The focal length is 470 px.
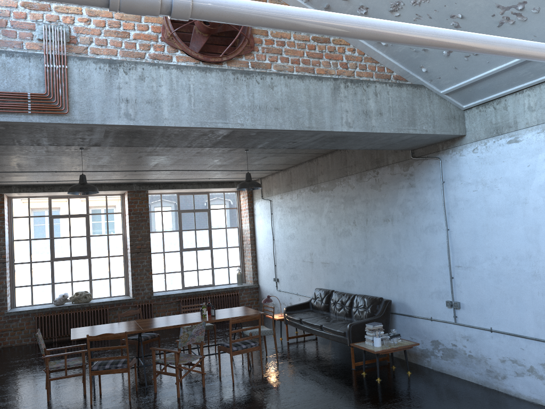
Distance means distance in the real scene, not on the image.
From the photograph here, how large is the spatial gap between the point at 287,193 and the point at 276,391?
5.91m

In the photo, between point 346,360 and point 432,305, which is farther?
point 346,360

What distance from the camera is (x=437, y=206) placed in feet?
23.3

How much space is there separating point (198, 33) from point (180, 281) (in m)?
9.68

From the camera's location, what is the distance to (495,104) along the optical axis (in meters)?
6.06

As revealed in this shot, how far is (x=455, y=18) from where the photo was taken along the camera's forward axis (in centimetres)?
501

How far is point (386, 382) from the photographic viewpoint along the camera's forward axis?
269 inches

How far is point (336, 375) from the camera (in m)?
7.33

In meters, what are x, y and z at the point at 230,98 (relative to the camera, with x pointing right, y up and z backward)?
(-0.46, 1.17, -5.19)

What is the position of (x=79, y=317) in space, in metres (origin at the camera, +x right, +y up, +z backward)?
(-4.91, -2.88, -12.02)

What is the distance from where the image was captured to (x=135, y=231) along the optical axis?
12742 millimetres

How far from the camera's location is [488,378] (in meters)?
6.33

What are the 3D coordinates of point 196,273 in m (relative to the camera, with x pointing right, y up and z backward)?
(-2.28, -2.06, -14.08)

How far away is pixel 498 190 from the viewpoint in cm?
607

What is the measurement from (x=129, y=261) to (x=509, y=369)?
9.84 m

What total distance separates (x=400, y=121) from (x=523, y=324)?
294cm

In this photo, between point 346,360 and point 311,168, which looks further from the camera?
point 311,168

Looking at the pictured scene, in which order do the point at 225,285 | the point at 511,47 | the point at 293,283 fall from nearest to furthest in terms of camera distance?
the point at 511,47 < the point at 293,283 < the point at 225,285

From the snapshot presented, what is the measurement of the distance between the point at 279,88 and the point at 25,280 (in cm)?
1002

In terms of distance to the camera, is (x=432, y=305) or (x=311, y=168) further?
(x=311, y=168)

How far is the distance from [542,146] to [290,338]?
6.26 m

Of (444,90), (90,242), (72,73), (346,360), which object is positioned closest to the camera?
(72,73)

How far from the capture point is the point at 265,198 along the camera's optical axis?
1320 centimetres
